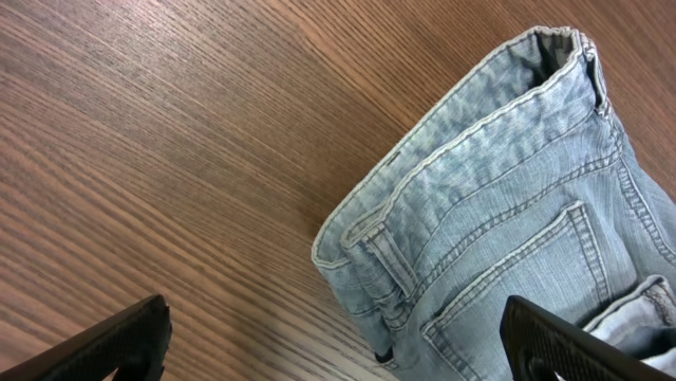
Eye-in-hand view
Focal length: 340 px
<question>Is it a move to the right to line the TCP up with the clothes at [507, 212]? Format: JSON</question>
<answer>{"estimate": true}</answer>
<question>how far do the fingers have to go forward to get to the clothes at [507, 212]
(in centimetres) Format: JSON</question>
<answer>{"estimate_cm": 11.5}</answer>
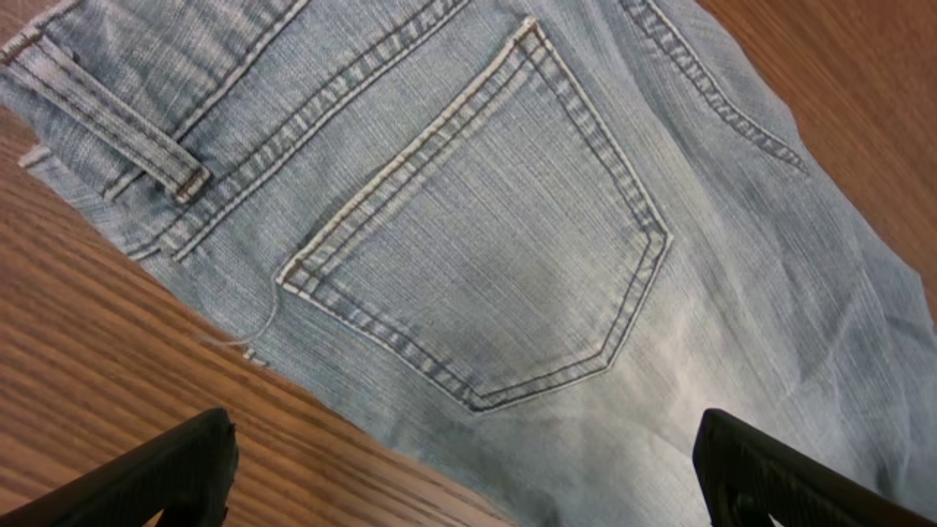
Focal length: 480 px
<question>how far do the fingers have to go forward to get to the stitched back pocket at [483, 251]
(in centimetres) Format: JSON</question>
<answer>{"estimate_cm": 12.7}</answer>
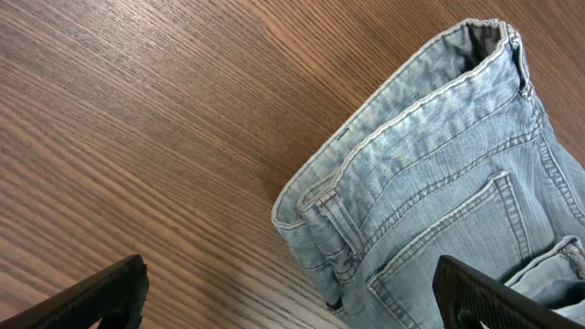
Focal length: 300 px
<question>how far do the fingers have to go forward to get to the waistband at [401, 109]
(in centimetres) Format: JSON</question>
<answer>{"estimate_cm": 12.7}</answer>
